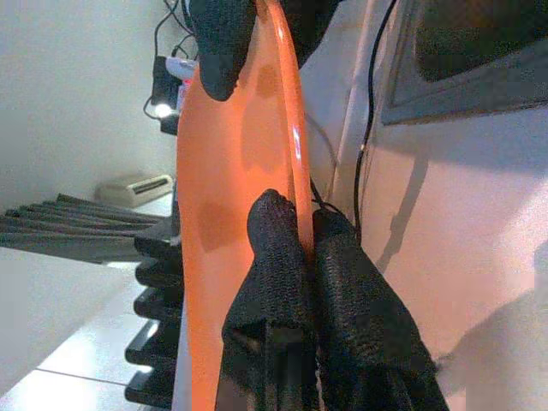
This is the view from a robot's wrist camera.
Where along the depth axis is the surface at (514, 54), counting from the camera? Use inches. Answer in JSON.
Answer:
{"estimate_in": 7.1}
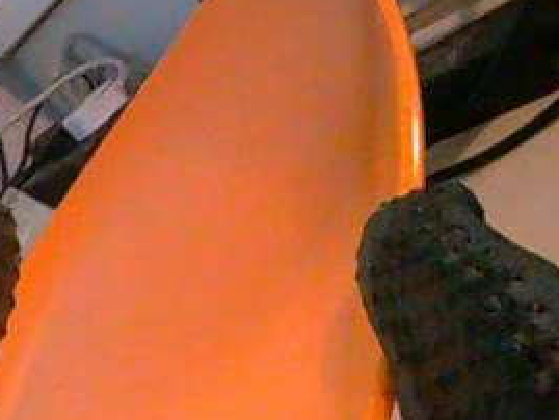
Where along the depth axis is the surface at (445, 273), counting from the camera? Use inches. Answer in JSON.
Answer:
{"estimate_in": 3.4}
